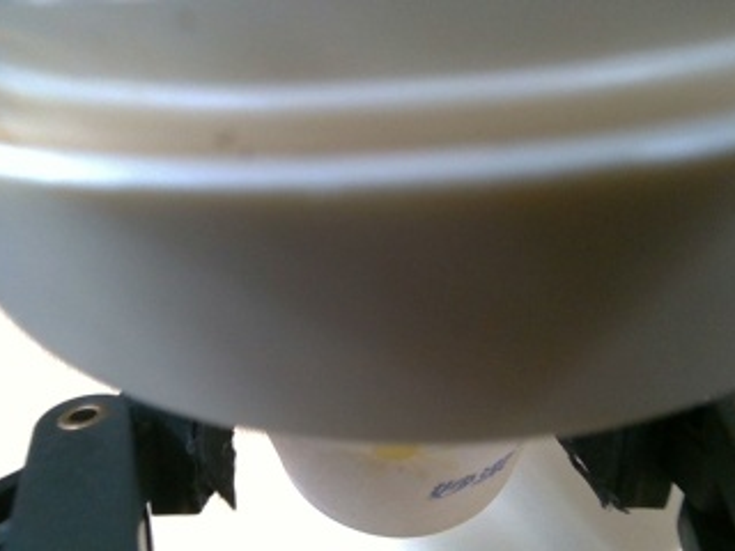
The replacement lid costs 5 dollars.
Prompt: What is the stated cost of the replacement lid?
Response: 5 dollars

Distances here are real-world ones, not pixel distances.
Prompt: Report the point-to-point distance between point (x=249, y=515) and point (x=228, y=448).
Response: about 4.6 inches

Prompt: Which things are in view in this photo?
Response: Pale cups and black gripper fingers

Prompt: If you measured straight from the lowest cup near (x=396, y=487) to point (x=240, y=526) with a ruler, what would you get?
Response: about 4.9 inches

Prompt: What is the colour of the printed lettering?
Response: The printed lettering is blue.

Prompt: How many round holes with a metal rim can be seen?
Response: One round hole with a metal rim can be seen.

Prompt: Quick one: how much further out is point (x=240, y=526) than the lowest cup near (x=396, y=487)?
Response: about 3.9 inches

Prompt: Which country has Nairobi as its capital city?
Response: Nairobi is the capital city of Kenya.

